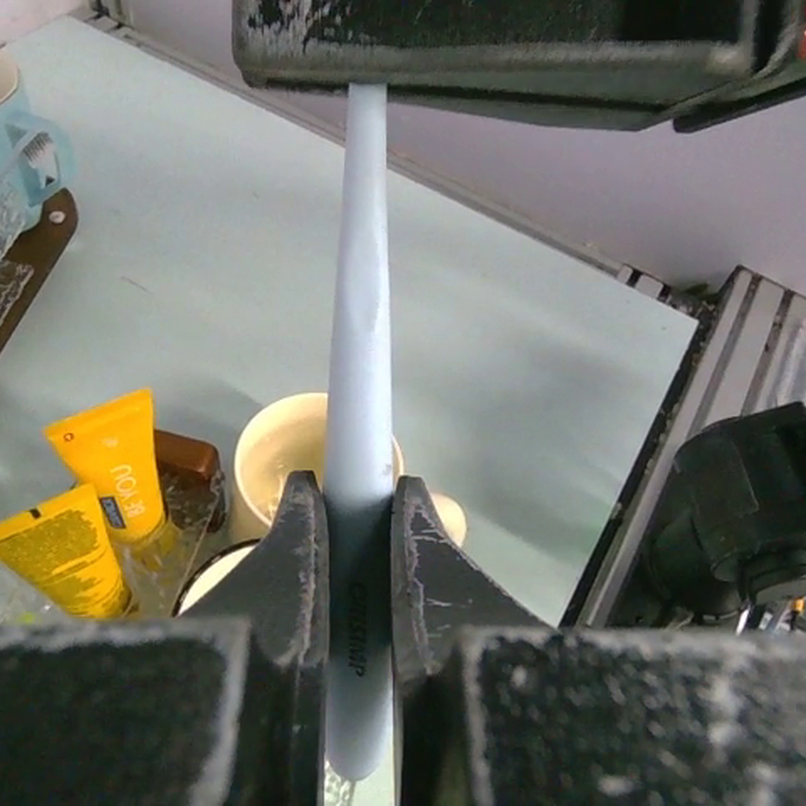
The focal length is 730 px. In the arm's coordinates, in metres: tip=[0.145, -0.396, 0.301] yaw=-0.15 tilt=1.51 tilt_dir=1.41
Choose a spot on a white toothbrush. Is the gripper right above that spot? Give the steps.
White toothbrush: at (356, 491)
Spot straight below the gripper: (371, 496)
Offset right in the image ~ -0.005 m
Offset up in the image ~ -0.013 m
Image right, in the arm's axes = (cos(yaw), sin(yaw)) = (cos(-0.15), sin(-0.15)) = (0.989, -0.149)
Image up, in the arm's axes = (-sin(yaw), cos(yaw)) = (0.149, 0.989)
Move = offset right * image right + offset up * image up = -0.005 * (0.989, -0.149) + (-0.013) * (0.149, 0.989) = (-0.007, -0.012) m
Goal = tip + move = (0.145, -0.396) + (-0.007, -0.012) = (0.138, -0.408) m
Length of the move = sqrt((-0.007)**2 + (-0.012)**2) = 0.014 m
Lined up (within 0.02 m)? 0.014 < 0.02, so yes
